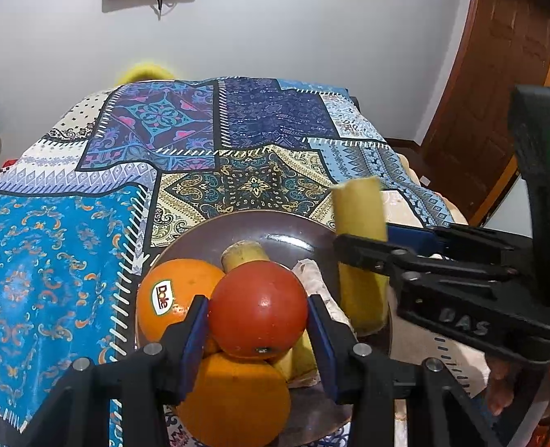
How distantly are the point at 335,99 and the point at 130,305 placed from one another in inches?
20.23

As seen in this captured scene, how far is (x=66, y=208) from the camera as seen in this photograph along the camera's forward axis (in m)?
0.202

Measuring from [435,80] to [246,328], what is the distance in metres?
2.244

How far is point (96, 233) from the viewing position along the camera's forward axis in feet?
0.660

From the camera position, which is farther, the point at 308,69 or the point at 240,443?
the point at 308,69

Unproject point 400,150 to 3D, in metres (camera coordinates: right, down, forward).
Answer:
(1.061, -0.617, 1.874)

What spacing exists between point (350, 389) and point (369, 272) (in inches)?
3.85

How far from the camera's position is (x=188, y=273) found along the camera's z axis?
0.453 ft

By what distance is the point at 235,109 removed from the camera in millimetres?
417

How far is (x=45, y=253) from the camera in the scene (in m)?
0.156

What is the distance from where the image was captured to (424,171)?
1.745 meters

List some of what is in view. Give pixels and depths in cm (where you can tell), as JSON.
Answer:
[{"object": "yellow stalk", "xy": [243, 255]}, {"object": "Dole sticker", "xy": [162, 297], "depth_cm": 12.1}, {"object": "red tomato", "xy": [258, 308], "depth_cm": 9.4}, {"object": "brown plate", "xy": [279, 230], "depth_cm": 22.4}, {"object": "patchwork cloth", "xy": [53, 259], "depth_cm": 15.8}]

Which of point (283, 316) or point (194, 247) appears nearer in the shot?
point (283, 316)

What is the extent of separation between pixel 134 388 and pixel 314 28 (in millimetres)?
1437

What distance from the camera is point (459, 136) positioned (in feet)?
4.832

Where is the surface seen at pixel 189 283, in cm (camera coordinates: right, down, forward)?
(-4.8, 3.3, 13.3)

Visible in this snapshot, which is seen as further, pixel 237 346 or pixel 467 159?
pixel 467 159

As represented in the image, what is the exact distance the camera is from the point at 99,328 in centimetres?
13.8
